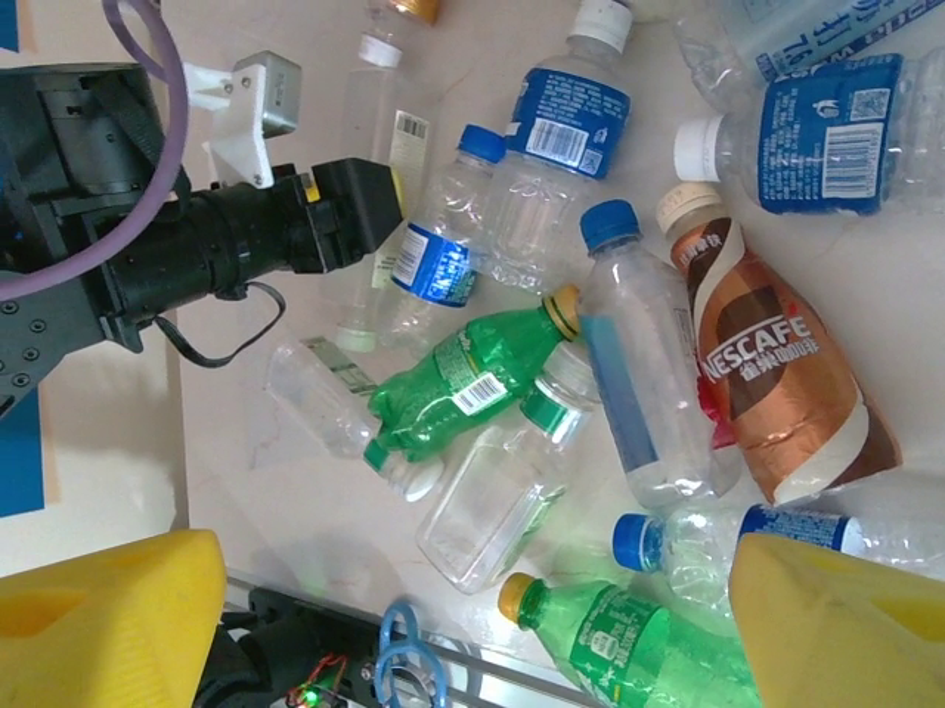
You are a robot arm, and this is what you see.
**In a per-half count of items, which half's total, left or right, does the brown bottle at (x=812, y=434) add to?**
right

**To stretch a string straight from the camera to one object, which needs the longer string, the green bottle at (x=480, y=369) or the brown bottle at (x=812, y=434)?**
the green bottle

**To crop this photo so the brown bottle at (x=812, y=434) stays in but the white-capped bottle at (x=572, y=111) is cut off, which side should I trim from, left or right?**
left

